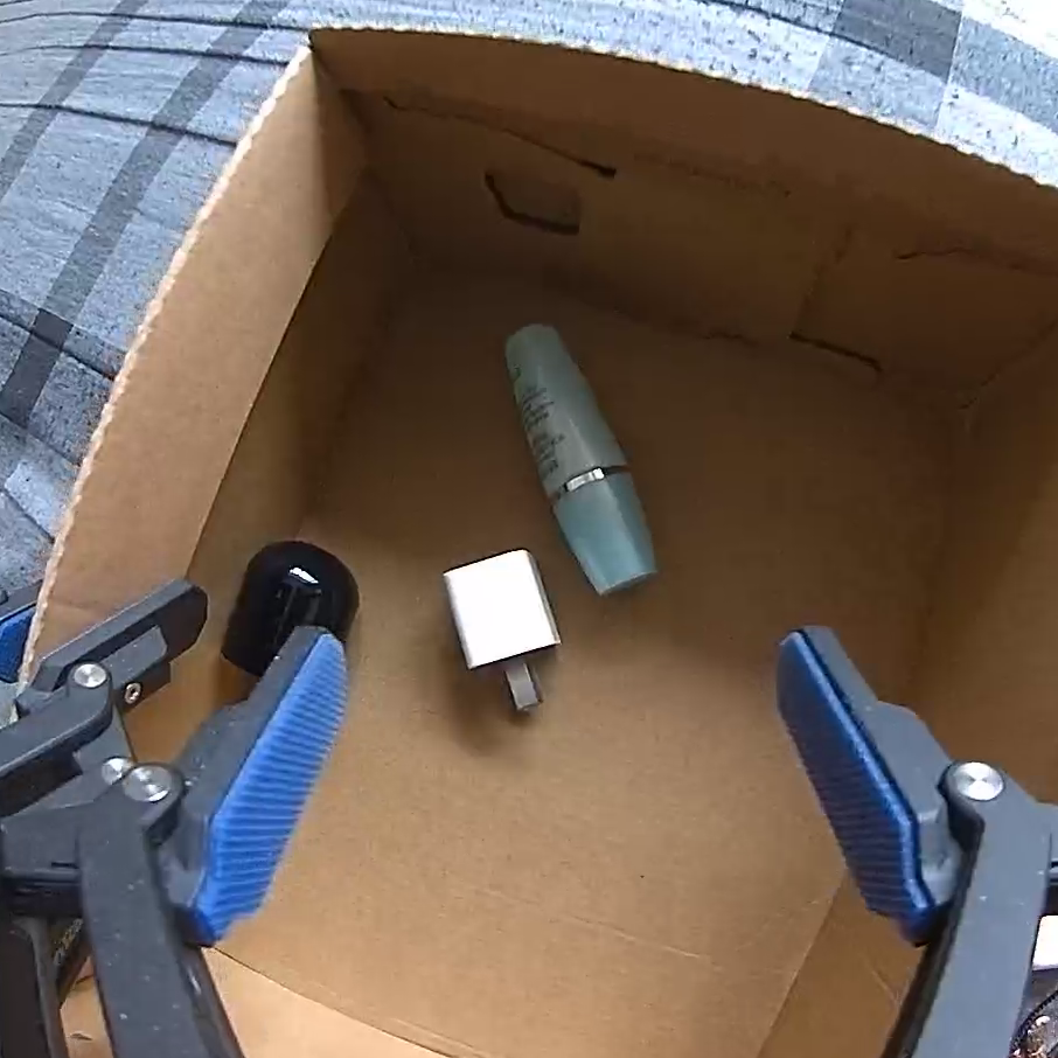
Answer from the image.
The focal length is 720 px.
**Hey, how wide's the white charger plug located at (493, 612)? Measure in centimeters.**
2.8

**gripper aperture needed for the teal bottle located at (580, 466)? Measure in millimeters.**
25

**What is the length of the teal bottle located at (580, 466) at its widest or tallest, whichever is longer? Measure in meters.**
0.086

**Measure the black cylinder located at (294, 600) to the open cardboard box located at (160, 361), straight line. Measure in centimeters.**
8.5

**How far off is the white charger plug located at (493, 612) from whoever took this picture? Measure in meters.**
0.197

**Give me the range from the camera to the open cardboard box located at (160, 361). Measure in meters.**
0.143

